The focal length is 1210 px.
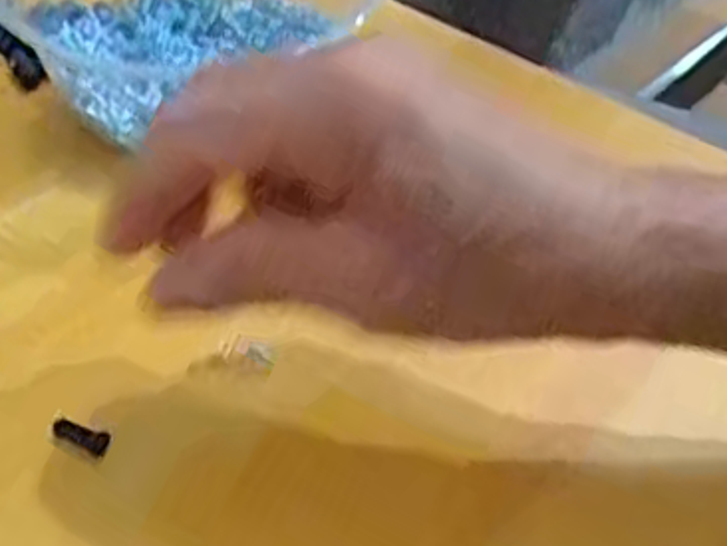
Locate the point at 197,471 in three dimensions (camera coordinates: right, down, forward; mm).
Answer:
(-46, 55, 334)

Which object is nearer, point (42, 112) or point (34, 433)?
point (34, 433)

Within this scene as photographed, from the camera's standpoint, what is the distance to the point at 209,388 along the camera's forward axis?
347 millimetres

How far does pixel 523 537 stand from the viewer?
330 millimetres

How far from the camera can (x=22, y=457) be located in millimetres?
330

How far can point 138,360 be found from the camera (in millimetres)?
349

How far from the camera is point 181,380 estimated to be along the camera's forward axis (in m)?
0.347

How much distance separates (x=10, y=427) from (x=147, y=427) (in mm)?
38

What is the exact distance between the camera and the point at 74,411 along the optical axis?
339 millimetres

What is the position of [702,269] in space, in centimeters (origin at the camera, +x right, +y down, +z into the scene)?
(7.8, -0.1, 27.7)

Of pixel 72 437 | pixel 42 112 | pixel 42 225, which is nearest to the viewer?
pixel 72 437

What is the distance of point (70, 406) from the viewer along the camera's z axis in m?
0.340

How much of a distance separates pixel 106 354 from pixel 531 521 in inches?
5.09

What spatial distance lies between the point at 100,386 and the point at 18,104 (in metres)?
0.160

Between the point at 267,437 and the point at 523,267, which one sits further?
the point at 267,437

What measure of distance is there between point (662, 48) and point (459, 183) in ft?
4.905

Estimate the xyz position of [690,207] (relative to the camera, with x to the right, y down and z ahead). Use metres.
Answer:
(0.076, -0.015, 0.281)

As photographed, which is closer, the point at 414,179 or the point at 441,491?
the point at 414,179

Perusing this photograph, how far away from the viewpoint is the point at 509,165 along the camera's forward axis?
0.911ft

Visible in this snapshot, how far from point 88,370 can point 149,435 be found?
0.028 metres

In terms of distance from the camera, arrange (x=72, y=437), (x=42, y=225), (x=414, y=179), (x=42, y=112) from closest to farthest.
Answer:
(x=414, y=179), (x=72, y=437), (x=42, y=225), (x=42, y=112)

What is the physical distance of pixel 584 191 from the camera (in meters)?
0.278

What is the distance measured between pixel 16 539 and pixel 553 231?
16.0 cm
